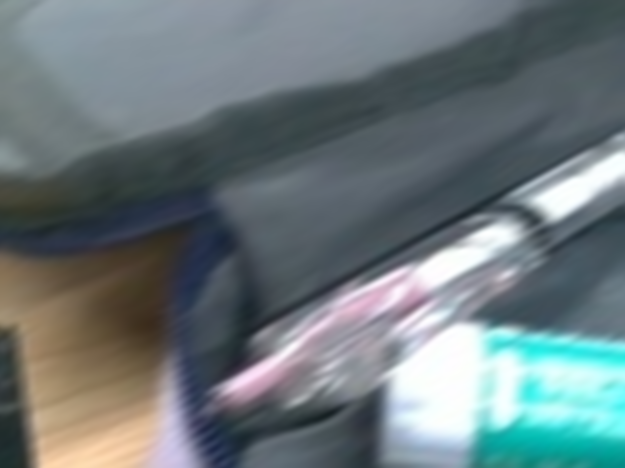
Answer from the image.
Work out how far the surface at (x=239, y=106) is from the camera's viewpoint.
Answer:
16.9 centimetres
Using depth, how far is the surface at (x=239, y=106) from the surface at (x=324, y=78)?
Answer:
1.5 centimetres
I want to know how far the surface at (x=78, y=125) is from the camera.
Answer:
18.2 centimetres
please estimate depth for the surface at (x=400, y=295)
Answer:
16.7 centimetres
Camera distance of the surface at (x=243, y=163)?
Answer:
17.1 centimetres
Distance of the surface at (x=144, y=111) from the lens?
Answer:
17.9 centimetres
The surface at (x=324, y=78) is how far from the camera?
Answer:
17.2 centimetres
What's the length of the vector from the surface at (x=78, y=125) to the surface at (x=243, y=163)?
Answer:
3.1 centimetres
